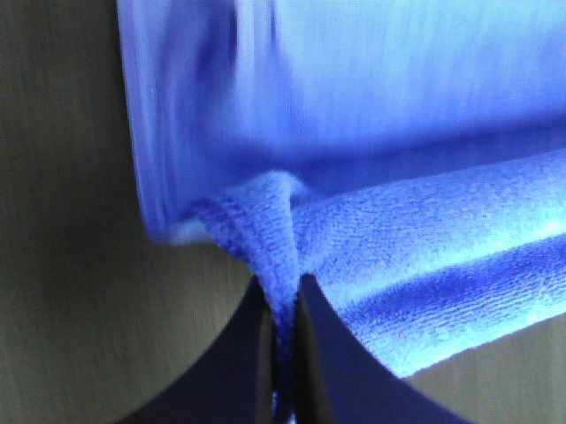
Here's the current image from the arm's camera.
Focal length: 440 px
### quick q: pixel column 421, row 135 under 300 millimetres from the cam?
Yep

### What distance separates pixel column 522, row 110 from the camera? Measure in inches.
9.1

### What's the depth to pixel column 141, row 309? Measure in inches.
7.2

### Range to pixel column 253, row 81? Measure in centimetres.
17.9

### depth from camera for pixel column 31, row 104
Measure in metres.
0.155

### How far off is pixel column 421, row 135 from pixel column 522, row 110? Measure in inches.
2.5

